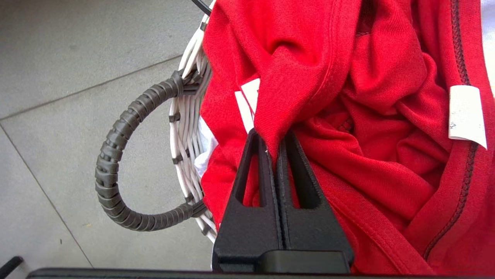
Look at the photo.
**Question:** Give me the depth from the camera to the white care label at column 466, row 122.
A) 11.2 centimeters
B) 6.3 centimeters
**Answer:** A) 11.2 centimeters

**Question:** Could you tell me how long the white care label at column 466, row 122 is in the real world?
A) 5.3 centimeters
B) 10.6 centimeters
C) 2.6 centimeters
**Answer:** C) 2.6 centimeters

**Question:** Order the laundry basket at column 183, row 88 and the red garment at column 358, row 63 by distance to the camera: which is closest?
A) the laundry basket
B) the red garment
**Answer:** B) the red garment

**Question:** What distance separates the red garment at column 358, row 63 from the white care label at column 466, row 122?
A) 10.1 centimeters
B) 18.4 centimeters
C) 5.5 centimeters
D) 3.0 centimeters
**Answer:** C) 5.5 centimeters

